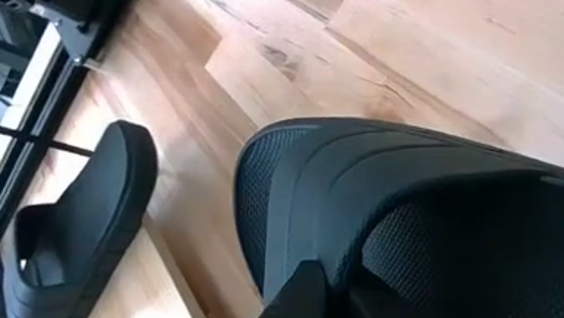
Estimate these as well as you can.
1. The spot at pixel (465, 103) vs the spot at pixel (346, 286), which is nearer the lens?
Between the spot at pixel (465, 103) and the spot at pixel (346, 286), the one that comes first in depth is the spot at pixel (346, 286).
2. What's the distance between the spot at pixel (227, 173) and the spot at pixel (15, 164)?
The straight-line distance between the spot at pixel (227, 173) and the spot at pixel (15, 164) is 43.7 cm.
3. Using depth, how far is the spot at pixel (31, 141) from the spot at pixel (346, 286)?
The vector from the spot at pixel (31, 141) to the spot at pixel (346, 286) has a length of 66.5 cm.
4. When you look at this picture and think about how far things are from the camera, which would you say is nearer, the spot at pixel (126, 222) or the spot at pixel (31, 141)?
Weighing the spot at pixel (126, 222) against the spot at pixel (31, 141) for camera distance, the nearer is the spot at pixel (126, 222).
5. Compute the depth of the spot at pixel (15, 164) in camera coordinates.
The spot at pixel (15, 164) is at a depth of 68.1 cm.
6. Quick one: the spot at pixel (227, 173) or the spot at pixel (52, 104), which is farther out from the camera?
For the spot at pixel (52, 104) versus the spot at pixel (227, 173), the deeper object is the spot at pixel (52, 104).
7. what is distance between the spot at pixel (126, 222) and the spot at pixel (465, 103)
The vector from the spot at pixel (126, 222) to the spot at pixel (465, 103) has a length of 25.3 cm.
